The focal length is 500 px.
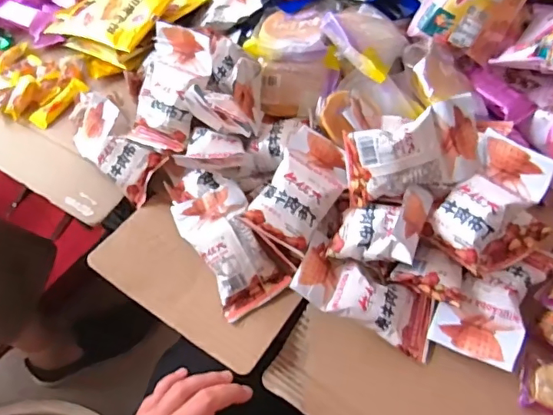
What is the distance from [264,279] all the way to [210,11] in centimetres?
37.0

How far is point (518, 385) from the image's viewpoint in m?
0.455

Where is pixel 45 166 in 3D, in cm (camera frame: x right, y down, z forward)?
(-29.6, -5.3, 64.1)

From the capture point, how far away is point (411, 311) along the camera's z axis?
0.495 meters

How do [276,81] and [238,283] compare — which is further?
[276,81]

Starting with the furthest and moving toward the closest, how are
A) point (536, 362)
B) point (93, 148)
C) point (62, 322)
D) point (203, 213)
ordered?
point (62, 322)
point (93, 148)
point (203, 213)
point (536, 362)

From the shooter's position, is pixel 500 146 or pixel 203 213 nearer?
pixel 500 146

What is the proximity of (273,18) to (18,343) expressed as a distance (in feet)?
2.090

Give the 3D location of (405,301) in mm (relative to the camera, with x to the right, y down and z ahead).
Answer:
(126, 92, 488)

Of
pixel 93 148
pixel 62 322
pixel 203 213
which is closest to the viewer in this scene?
pixel 203 213

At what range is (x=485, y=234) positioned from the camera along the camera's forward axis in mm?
453

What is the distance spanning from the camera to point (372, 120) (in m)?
0.550

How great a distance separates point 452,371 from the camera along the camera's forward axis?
0.471 metres

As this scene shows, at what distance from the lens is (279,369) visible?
0.487 m

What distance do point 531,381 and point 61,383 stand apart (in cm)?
86.8

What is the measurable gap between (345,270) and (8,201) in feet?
2.428

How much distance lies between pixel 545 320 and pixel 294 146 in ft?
0.976

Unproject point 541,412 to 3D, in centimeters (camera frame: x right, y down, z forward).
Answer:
(23.3, 18.0, 43.9)

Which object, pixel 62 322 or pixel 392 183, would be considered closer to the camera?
pixel 392 183

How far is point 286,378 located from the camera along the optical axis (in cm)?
48.0

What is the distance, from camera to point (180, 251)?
0.551 metres

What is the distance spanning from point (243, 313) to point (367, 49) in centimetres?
31.0

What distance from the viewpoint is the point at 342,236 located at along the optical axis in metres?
0.492
